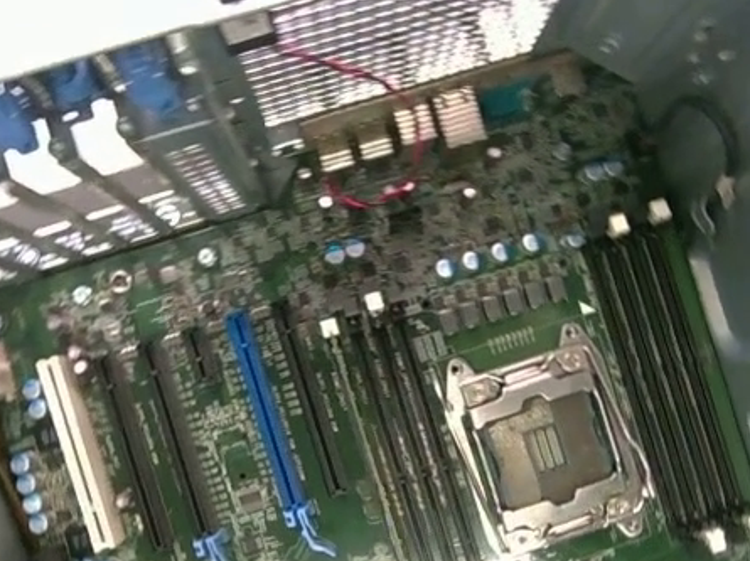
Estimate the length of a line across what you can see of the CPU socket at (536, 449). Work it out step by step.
Real size ≈ 7.5 cm
Endpoints: (472, 475), (621, 416)
Apparent size = √((621 − 472)² + (475 − 416)²) = 160 px
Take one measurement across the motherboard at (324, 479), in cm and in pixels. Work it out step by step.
Real size ≈ 31.1 cm
Endpoints: (73, 557), (714, 359)
Apparent size = √((714 − 73)² + (557 − 359)²) = 671 px
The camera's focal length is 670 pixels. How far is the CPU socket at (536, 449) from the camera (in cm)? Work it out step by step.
Distance from the camera = focal length × real size ÷ apparent size = 670 × 7.5 ÷ 160 = 31.4 cm
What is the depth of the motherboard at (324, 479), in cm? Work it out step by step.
Distance from the camera = focal length × real size ÷ apparent size = 670 × 31.1 ÷ 671 = 31.1 cm
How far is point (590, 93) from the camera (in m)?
0.315
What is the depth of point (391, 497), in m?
0.305
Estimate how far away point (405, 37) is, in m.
0.228
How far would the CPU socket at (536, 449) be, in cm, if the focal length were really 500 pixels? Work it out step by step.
Distance from the camera = focal length × real size ÷ apparent size = 500 × 7.5 ÷ 160 = 23.4 cm
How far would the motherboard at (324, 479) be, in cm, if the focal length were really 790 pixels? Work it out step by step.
Distance from the camera = focal length × real size ÷ apparent size = 790 × 31.1 ÷ 671 = 36.6 cm
